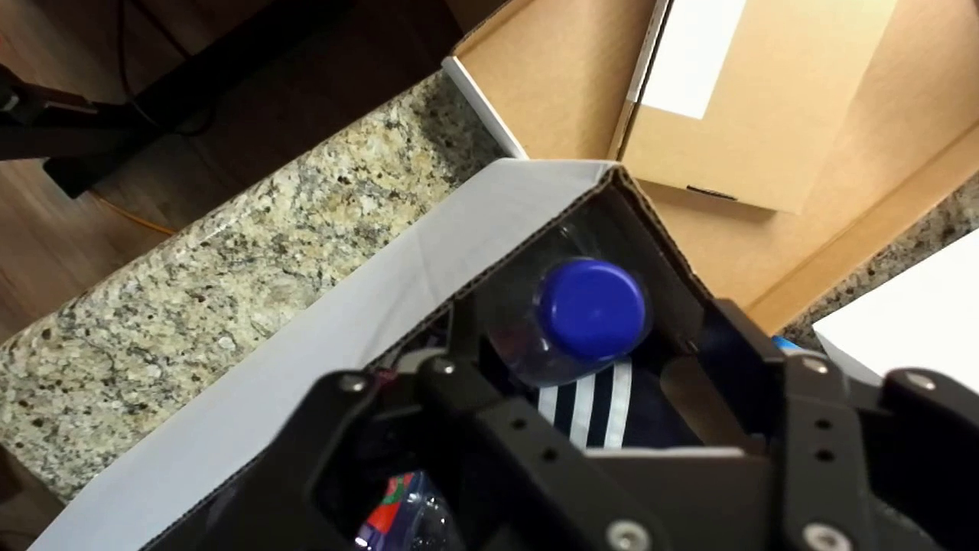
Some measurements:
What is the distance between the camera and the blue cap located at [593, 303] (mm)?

It's 162 millimeters away.

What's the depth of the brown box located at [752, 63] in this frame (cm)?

Roughly 40 centimeters.

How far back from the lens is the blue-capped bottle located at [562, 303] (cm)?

That's 16 centimeters.

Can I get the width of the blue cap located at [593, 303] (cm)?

About 3 centimeters across.

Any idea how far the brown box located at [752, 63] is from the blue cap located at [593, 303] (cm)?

Just about 32 centimeters.

